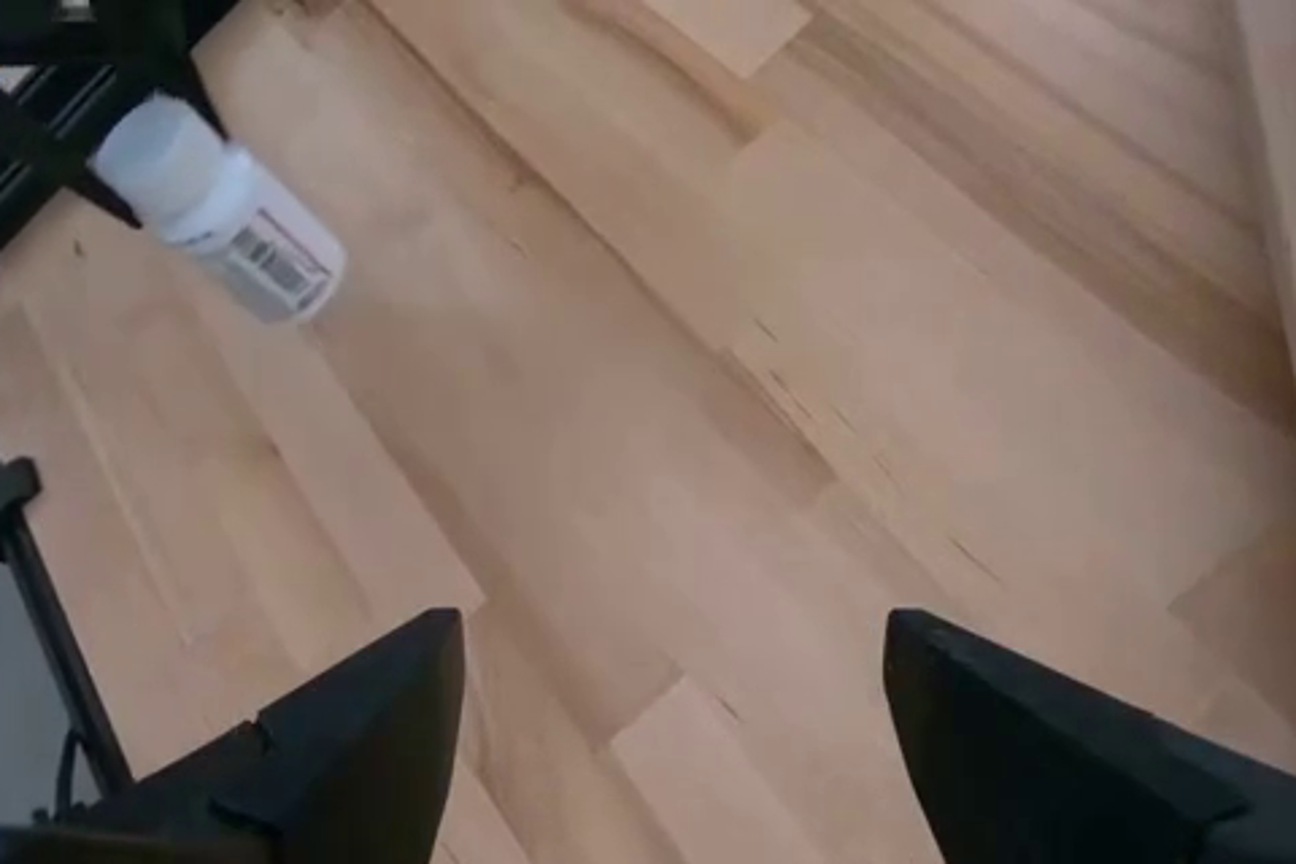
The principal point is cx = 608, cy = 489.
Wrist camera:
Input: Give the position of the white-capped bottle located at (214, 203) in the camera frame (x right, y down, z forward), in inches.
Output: (-5.8, -4.4, 13.3)
